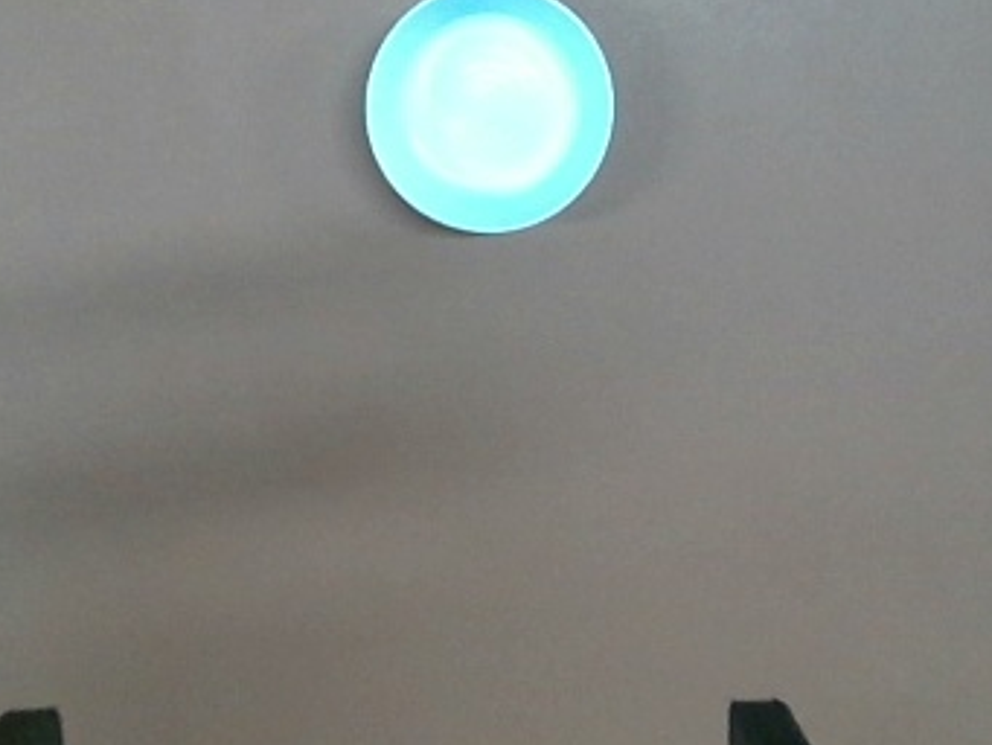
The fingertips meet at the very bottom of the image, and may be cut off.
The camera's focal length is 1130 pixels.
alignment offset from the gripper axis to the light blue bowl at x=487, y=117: right 2.2 cm; up 11.1 cm
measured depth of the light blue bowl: 58.3 cm
